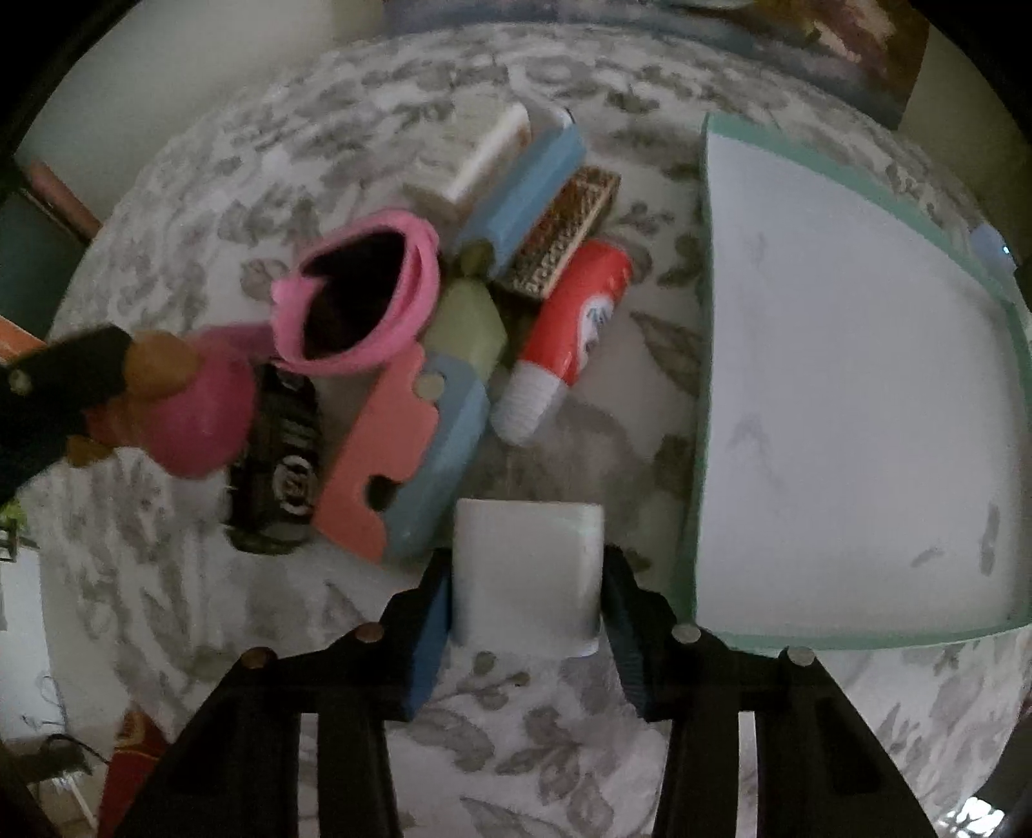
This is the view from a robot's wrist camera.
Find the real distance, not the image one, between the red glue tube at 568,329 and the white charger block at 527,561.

Just about 6.9 cm.

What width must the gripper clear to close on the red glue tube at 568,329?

2.0 cm wide.

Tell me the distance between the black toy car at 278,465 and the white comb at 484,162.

I'd say 12.4 cm.

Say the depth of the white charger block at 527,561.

About 9.8 cm.

